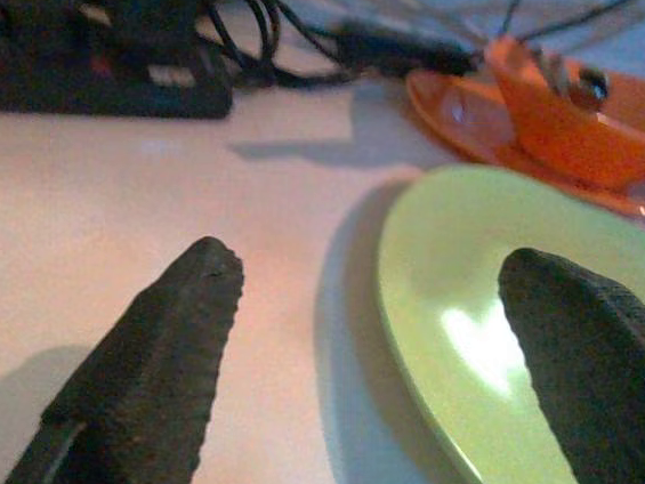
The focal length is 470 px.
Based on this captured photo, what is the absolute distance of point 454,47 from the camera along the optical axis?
0.406 meters

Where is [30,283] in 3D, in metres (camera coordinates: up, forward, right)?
(-0.014, 0.155, -0.097)

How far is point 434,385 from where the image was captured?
14.5cm

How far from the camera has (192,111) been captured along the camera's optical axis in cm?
26.4

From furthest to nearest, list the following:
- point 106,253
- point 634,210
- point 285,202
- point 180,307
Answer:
point 634,210 > point 285,202 > point 106,253 > point 180,307

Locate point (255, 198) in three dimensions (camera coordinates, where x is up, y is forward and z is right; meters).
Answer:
(0.021, 0.222, -0.032)

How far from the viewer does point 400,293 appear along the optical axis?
17.3 cm

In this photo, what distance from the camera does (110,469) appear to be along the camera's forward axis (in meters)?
0.058

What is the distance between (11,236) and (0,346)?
0.162 feet

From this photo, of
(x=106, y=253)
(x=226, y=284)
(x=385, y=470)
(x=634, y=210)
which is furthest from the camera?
(x=634, y=210)

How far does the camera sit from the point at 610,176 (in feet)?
0.949

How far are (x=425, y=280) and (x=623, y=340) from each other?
0.119 m

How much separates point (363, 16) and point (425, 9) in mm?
64

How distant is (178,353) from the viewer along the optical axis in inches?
2.75

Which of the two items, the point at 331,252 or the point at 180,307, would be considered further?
the point at 331,252

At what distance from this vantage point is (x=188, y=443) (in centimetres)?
7.4

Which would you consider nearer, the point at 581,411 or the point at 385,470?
the point at 581,411

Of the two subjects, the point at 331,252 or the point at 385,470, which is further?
the point at 331,252

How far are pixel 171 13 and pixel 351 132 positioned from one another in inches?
4.93

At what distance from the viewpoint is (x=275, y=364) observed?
152 millimetres

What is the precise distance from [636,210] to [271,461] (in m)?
0.294

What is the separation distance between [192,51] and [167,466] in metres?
0.253

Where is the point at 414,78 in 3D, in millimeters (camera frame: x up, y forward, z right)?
(132, 372, 75)
